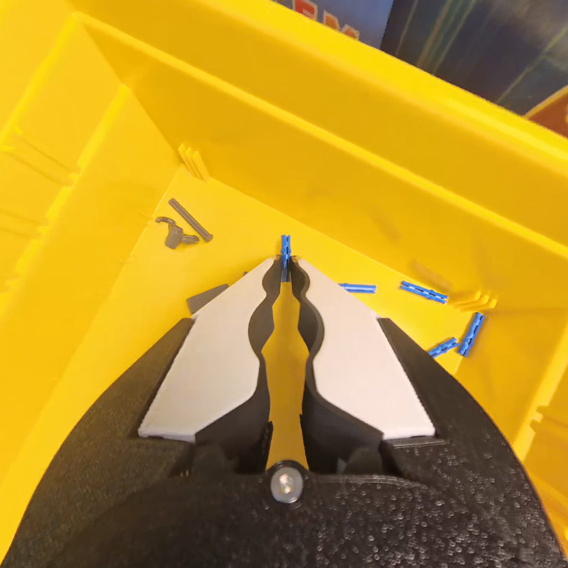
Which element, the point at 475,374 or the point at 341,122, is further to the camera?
the point at 475,374

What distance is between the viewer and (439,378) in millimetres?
74

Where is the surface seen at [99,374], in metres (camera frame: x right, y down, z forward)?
(-0.097, 0.048, 0.161)

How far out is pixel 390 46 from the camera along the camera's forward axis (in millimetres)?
77

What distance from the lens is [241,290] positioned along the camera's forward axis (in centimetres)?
10.8

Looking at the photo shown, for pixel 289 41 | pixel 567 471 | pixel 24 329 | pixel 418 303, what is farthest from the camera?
pixel 418 303

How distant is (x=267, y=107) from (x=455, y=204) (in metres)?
0.063

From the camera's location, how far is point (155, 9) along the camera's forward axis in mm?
80

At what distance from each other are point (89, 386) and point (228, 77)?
0.160 meters

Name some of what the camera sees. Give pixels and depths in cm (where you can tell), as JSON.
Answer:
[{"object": "blue pin", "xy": [285, 255]}, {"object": "yellow bin", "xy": [320, 146], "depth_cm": 9.5}]

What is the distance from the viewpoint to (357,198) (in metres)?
0.114

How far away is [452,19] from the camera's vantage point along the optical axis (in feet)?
0.207

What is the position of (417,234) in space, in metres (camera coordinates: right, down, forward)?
(0.052, -0.019, 0.115)

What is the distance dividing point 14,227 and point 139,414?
8.7 cm

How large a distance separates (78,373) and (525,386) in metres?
0.208

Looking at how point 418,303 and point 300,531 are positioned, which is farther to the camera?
point 418,303

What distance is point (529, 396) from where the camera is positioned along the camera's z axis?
110 mm

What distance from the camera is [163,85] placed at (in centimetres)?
11.0
